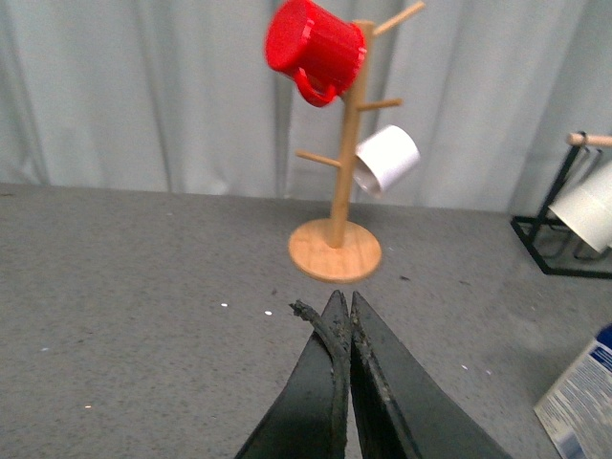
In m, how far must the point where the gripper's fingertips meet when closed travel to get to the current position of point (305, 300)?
0.36

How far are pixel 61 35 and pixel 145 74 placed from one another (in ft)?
0.36

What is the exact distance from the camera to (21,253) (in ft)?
1.62

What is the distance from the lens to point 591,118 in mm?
564

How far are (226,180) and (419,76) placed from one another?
0.33 m

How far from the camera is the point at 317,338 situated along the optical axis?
7.9 centimetres

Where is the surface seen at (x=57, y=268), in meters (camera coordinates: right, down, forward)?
(-0.311, 0.042, 0.477)

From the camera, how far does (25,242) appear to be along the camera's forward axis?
51.3 cm

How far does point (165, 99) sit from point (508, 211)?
595mm

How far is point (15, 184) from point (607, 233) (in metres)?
0.87

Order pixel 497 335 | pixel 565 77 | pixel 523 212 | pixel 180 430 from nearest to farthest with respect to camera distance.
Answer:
1. pixel 180 430
2. pixel 497 335
3. pixel 565 77
4. pixel 523 212

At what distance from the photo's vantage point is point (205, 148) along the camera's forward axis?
1.962 feet

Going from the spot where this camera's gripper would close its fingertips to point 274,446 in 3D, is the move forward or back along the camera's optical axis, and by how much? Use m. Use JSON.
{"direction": "back", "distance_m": 0.046}

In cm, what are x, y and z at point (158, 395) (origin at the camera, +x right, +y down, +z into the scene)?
(-13.5, 14.8, 35.0)

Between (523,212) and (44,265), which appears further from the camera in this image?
(523,212)

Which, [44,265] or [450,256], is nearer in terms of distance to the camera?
[44,265]

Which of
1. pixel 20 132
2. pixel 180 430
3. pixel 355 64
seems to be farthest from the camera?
pixel 20 132

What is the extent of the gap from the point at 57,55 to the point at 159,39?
0.465 ft

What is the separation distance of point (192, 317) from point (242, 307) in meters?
0.06

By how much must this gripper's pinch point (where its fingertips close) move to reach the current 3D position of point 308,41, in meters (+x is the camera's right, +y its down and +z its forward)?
(-0.008, -0.180, 0.215)

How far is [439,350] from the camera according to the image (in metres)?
0.41

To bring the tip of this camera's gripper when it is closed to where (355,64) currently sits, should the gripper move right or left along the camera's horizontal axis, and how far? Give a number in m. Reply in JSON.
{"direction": "right", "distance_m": 0.036}

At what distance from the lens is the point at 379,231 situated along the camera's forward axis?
1.920ft

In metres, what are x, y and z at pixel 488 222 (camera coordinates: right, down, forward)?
(0.304, -0.021, 0.630)

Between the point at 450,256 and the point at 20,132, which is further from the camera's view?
the point at 20,132

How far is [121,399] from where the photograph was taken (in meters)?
0.34

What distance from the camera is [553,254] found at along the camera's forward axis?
1.838ft
